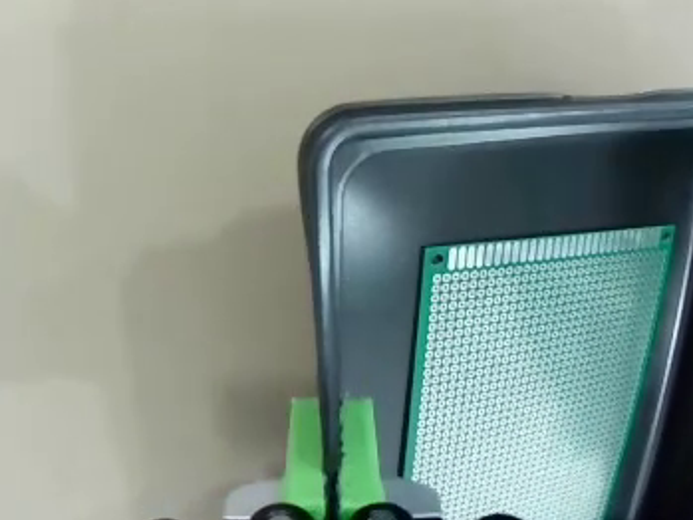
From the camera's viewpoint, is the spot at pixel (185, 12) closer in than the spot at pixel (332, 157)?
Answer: No
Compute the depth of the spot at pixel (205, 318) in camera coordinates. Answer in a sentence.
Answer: Relative to the camera, the spot at pixel (205, 318) sits at a depth of 174 mm.
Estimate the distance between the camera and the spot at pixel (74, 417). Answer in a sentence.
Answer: The distance between the lens and the spot at pixel (74, 417) is 173 mm.
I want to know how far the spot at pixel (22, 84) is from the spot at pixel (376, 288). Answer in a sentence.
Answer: The actual distance between the spot at pixel (22, 84) and the spot at pixel (376, 288) is close to 89 mm.
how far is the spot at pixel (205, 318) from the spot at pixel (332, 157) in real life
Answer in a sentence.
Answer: From the spot at pixel (332, 157) to the spot at pixel (205, 318) it is 80 mm.
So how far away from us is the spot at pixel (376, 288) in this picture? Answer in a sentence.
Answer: The depth of the spot at pixel (376, 288) is 152 mm.
